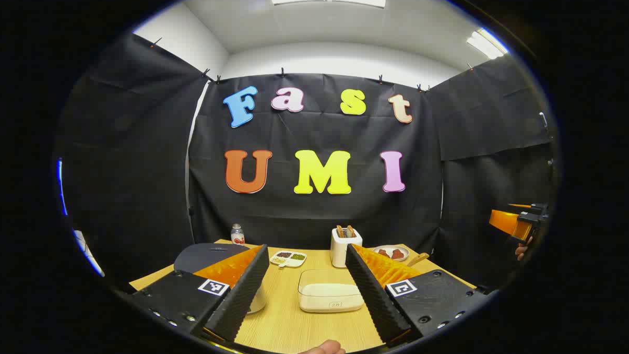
[request] How far apart are the divided dish at x=289, y=258 and the small bottle at x=237, y=234 in real space, point to point?
[reply] 272 millimeters.
[request] How far is the spot at x=212, y=75 located from the white toaster-like box at x=341, y=246?
[reply] 1735 millimeters.
[request] What's the depth to the small bottle at x=237, y=234?
[reply] 679 millimeters.
[request] how far is the spot at x=300, y=105 from the spot at x=374, y=76 in real life
[reply] 746 millimeters.
[request] how far between the spot at x=184, y=155 and the spot at x=398, y=95
[reply] 1577 millimeters.
[request] Give me the depth of the divided dish at x=289, y=258.
[reply] 680 millimeters.
[request] What's the camera's distance to the spot at x=184, y=155?
[reply] 855 millimeters.
